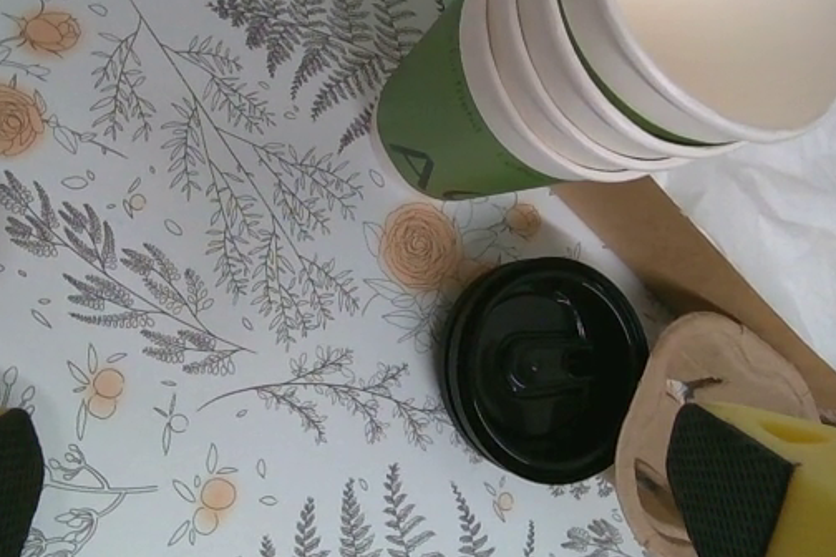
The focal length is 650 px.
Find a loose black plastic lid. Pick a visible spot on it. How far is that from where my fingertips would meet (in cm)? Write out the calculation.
Where the fingertips would meet: at (353, 436), depth: about 9.4 cm
Loose black plastic lid: at (546, 365), depth: about 27.9 cm
Ahead = object depth - fingertip depth = 27.9 - 9.4 = 18.5 cm
Right of the fingertips: about 8.7 cm
Down from the fingertips: about 3.7 cm
Distance = sqrt(ahead^2 + right^2 + down^2) = sqrt(18.5^2 + 8.7^2 + 3.7^2) = 20.8 cm
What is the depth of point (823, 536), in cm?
6.6
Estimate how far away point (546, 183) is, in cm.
21.9
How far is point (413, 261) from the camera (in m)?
0.28
